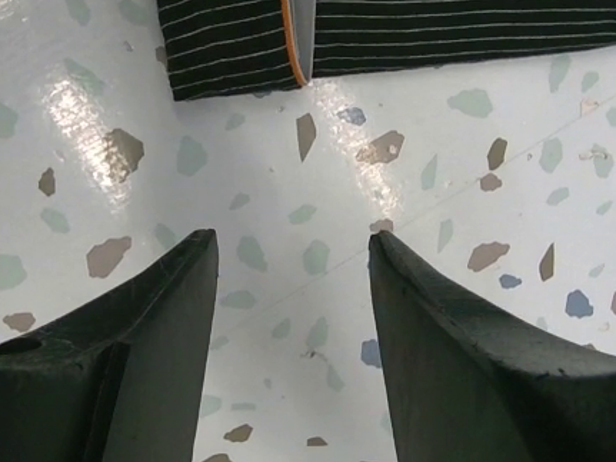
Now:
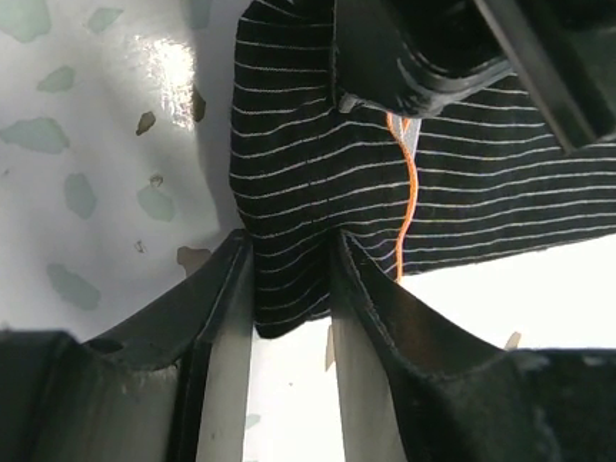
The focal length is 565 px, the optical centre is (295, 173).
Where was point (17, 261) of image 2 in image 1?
[43, 56]
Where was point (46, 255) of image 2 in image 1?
[61, 52]
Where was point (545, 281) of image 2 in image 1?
[521, 88]
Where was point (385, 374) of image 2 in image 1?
on the gripper
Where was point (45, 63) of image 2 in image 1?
out of view
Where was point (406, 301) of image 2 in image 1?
on the gripper
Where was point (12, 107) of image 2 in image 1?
out of view
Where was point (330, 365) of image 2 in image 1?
[305, 155]
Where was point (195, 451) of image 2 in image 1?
on the gripper
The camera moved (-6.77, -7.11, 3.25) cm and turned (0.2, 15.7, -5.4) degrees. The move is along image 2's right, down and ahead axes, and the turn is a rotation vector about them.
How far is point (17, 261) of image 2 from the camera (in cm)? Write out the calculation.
Match in image 1: (43, 56)
Lens distortion: small
Corrected for the turn = (43, 56) rotated by (-0.2, -15.7, 5.4) degrees = (-158, 1)
Disparity in y = 1 - 261 = -260 px
Pixels from centre = 1 - 173 = -172 px
Depth = (focal length · move down - pixels from centre · move ahead) / disparity = (565 · (-7.11) - (-172) · 3.25) / (-260) = (-4017.15 - (-559)) / (-260) = -3458.15 / (-260) = 13.3 cm
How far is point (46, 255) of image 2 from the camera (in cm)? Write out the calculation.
Match in image 1: (61, 52)
Lens distortion: small
Corrected for the turn = (61, 52) rotated by (-0.2, -15.7, 5.4) degrees = (-133, 0)
Disparity in y = 0 - 255 = -255 px
Pixels from centre = 0 - 173 = -173 px
Depth = (focal length · move down - pixels from centre · move ahead) / disparity = (565 · (-7.11) - (-173) · 3.25) / (-255) = (-4017.15 - (-562.25)) / (-255) = -3454.9 / (-255) = 13.5 cm
